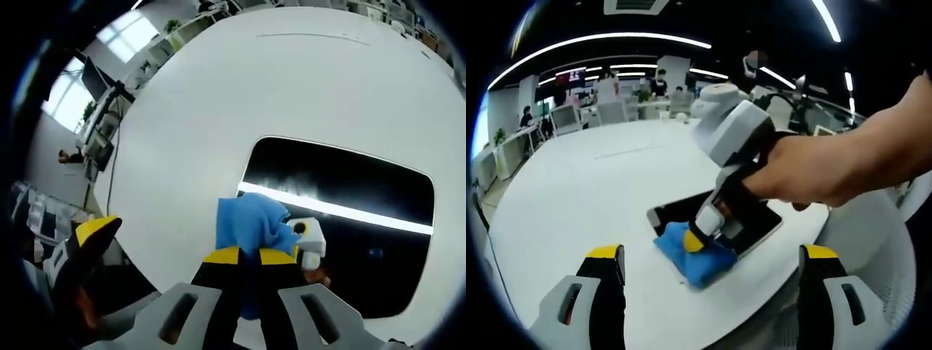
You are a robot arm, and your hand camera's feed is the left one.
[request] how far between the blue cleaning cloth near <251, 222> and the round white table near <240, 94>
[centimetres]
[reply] Somewhere around 18.7 cm.
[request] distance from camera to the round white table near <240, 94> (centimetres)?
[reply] Somewhere near 20.8 cm.
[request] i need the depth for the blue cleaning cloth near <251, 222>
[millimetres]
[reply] 110 mm or so.
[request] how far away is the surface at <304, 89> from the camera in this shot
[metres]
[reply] Approximately 0.172 m.
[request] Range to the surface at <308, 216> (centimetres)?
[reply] Close to 12.2 cm.
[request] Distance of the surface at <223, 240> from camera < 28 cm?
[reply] Yes.
